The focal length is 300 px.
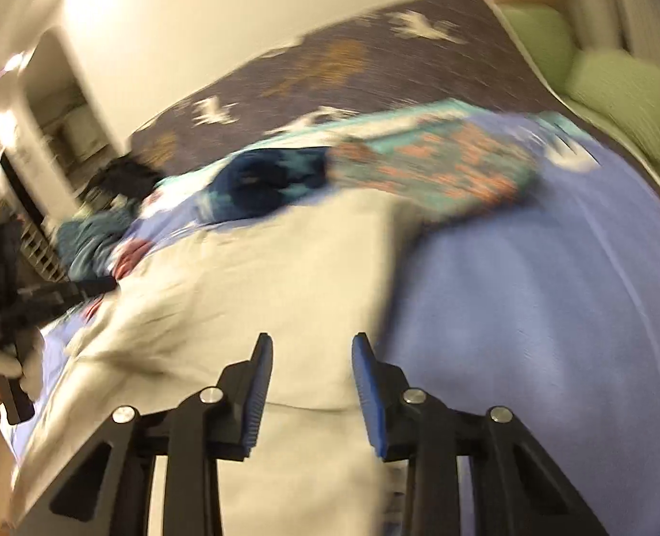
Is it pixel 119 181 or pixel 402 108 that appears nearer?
pixel 402 108

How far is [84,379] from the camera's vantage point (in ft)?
0.780

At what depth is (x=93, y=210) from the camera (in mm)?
1093

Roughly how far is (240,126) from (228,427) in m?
1.239

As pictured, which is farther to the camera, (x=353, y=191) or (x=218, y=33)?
(x=218, y=33)

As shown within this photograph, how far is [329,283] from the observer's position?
0.229 meters

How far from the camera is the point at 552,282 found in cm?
16.8

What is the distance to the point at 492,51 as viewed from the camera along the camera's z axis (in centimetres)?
70.1

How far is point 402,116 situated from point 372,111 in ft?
0.393

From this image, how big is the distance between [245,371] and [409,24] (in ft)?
4.069

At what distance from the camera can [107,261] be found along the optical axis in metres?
0.832

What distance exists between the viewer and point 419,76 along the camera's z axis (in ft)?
2.649

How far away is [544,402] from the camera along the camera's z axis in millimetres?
113

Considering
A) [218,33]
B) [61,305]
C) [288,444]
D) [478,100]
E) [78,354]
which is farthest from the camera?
[218,33]

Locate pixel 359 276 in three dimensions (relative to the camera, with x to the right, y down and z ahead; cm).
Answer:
(2.2, 0.6, 22.1)

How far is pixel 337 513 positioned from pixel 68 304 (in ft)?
0.874

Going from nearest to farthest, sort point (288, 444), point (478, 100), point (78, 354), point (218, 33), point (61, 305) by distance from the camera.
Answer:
point (288, 444), point (61, 305), point (78, 354), point (478, 100), point (218, 33)

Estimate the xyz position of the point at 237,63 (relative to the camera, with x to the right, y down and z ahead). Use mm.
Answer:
(-420, -967, 1093)

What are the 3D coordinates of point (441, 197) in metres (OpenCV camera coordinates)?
(0.102, -0.063, 0.248)

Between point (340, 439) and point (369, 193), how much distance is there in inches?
8.17

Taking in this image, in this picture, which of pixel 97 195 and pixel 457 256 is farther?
pixel 97 195

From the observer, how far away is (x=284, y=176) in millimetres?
420

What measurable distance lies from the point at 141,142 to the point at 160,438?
5.762 feet
